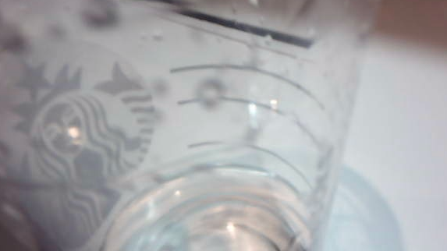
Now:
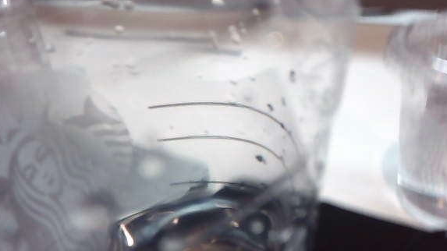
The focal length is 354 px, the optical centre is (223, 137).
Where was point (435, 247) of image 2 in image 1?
out of view
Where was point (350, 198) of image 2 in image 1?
out of view
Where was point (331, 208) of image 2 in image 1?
out of view
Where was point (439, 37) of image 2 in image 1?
out of view
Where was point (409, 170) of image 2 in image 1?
out of view
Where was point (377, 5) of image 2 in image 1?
out of view
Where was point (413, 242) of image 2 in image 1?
out of view
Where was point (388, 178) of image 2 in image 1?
out of view
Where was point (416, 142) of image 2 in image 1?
out of view
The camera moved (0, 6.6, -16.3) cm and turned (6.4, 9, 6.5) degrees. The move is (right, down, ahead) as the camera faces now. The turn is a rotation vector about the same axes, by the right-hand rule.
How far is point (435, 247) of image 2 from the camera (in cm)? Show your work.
Match in image 1: out of view, so can't triangulate
Estimated depth: about 19.6 cm
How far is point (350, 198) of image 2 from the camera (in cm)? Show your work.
Match in image 1: out of view, so can't triangulate
Estimated depth: about 24.0 cm
